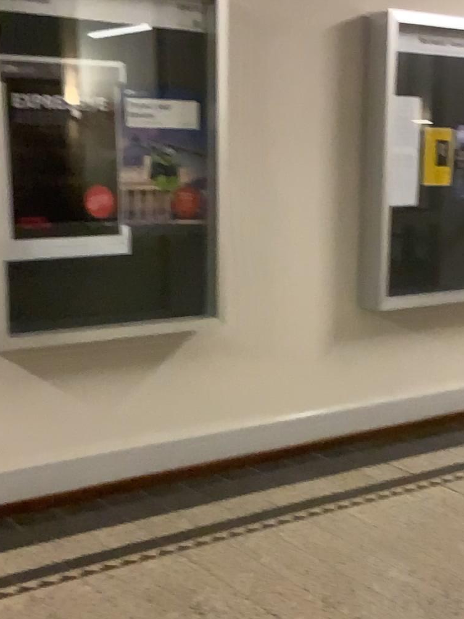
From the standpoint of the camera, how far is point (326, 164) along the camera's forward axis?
4.95 m

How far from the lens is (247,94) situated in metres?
4.63

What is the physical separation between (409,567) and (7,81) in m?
2.41

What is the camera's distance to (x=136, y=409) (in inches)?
177

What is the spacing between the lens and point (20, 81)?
392 cm

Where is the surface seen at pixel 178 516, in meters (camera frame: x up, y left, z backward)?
(-0.87, 0.23, -4.14)

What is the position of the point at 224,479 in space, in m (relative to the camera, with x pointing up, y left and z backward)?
(-0.79, 0.04, -4.58)

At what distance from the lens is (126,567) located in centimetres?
364

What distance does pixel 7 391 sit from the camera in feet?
13.6

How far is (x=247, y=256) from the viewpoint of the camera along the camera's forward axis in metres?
4.73

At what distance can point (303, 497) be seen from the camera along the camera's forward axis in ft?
14.2

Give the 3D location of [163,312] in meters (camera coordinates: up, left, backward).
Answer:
(-0.01, 0.30, -4.42)

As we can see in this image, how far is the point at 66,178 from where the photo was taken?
161 inches
